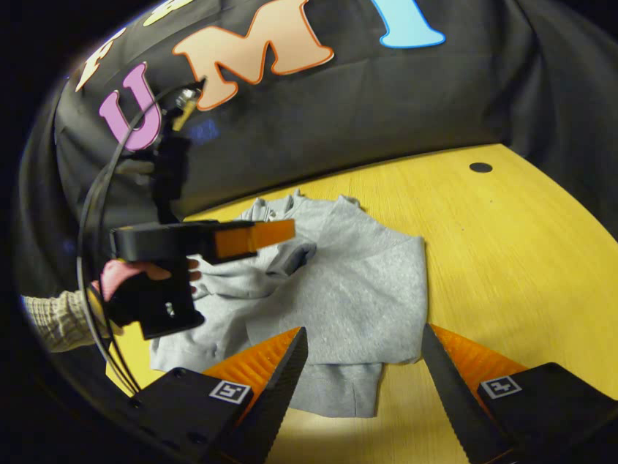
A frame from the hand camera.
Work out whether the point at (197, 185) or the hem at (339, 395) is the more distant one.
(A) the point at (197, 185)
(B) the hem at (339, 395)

(A)

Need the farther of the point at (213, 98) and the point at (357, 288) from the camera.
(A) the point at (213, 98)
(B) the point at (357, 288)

(A)

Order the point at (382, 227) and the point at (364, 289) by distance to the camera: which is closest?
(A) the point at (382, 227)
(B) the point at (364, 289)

(B)

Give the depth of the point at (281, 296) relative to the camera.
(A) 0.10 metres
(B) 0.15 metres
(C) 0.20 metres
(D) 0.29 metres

(D)

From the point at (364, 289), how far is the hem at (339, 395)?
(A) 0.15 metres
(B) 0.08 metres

(A)

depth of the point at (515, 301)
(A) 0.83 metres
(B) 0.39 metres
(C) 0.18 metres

(C)

